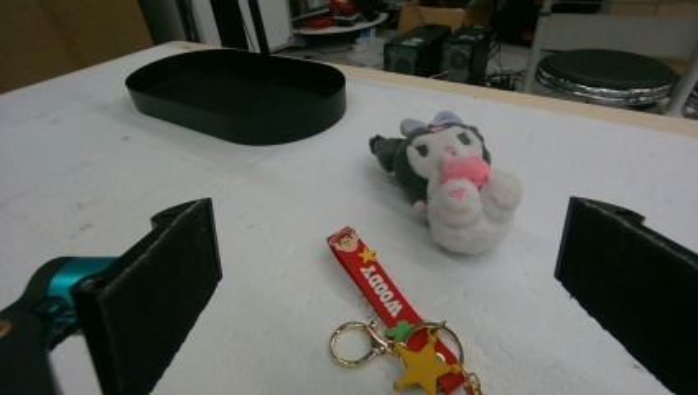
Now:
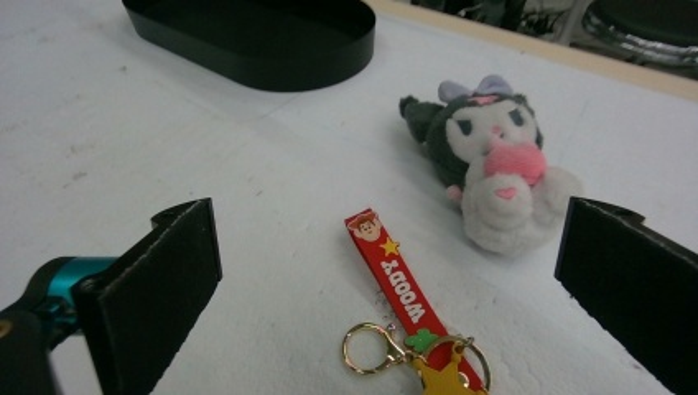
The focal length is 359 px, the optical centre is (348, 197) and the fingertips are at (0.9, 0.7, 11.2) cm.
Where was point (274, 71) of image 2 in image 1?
[259, 127]
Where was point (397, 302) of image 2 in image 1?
[377, 301]
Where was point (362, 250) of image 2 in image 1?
[342, 261]
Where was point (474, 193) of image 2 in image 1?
[434, 200]
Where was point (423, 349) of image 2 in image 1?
[403, 337]
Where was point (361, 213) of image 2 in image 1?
[340, 230]
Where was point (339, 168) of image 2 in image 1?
[321, 200]
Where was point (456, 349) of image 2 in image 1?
[431, 332]
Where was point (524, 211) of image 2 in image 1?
[474, 207]
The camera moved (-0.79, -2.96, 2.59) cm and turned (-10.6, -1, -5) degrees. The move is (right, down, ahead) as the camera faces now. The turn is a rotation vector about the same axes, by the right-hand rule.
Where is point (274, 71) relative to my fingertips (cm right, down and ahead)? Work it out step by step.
Same point in image 1: (259, 127)
Lens distortion: small
Without the rotation = (259, 127) rotated by (10.6, 1, 5) degrees = (270, 47)
Shift in y = 47 - 71 = -24 px
Pixels from centre = 47 - 197 = -150 px
Depth = (focal length * move down - pixels from centre * move ahead) / shift = (359 * (-2.96) - (-150) * 2.59) / (-24) = (-1062.64 - (-388.5)) / (-24) = -674.14 / (-24) = 28.1 cm
Right of the camera = (x - centre x) * depth / focal length = (274 - 348) * 28.1 / 359 = -5.8 cm
Down from the camera = (y - centre y) * depth / focal length = (71 - 197) * 28.1 / 359 = -9.9 cm
Offset = (right, down, depth) - fingertips = (-5.8, -9.9, 28.1) - (0.9, 0.7, 11.2) = (-6.7, -10.6, 16.9) cm
Between the fingers? no
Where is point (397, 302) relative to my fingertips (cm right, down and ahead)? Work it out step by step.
Same point in image 1: (377, 301)
Lens distortion: small
Without the rotation = (377, 301) rotated by (10.6, 1, 5) degrees = (376, 234)
Shift in y = 234 - 302 = -68 px
Pixels from centre = 234 - 197 = 37 px
Depth = (focal length * move down - pixels from centre * move ahead) / shift = (359 * (-2.96) - 37 * 2.59) / (-68) = (-1062.64 - 95.83) / (-68) = -1158.47 / (-68) = 17.0 cm
Right of the camera = (x - centre x) * depth / focal length = (397 - 348) * 17.0 / 359 = 2.3 cm
Down from the camera = (y - centre y) * depth / focal length = (302 - 197) * 17.0 / 359 = 5.0 cm
Offset = (right, down, depth) - fingertips = (2.3, 5.0, 17.0) - (0.9, 0.7, 11.2) = (1.4, 4.3, 5.8) cm
Between the fingers? no
